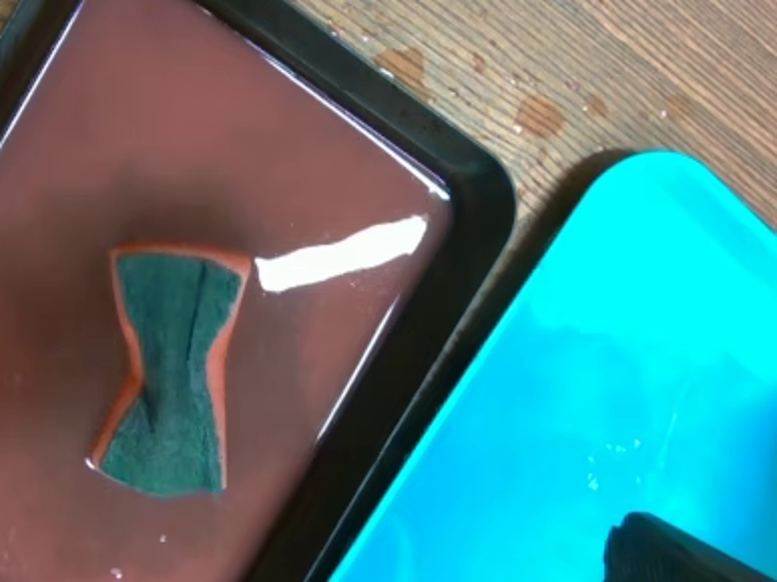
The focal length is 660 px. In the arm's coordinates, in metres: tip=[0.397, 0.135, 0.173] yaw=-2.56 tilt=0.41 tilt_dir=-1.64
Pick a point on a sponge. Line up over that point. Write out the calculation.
Sponge: at (177, 281)
Going straight down, the gripper lands at: (187, 348)
Error right in the image ≈ -0.004 m
Error up in the image ≈ 0.025 m
Image right, in the arm's axes = (cos(yaw), sin(yaw)) = (cos(-2.56), sin(-2.56)) = (-0.836, -0.549)
Image up, in the arm's axes = (-sin(yaw), cos(yaw)) = (0.549, -0.836)
Move = error right × image right + error up × image up = -0.004 × (-0.836, -0.549) + 0.025 × (0.549, -0.836) = (0.017, -0.019) m
New position = tip + move = (0.397, 0.135) + (0.017, -0.019) = (0.414, 0.116) m
Length of the move = √(0.017² + (-0.019)²) = 0.025 m
Lined up to begin with (within 0.02 m)? 0.025 ≥ 0.02, so no
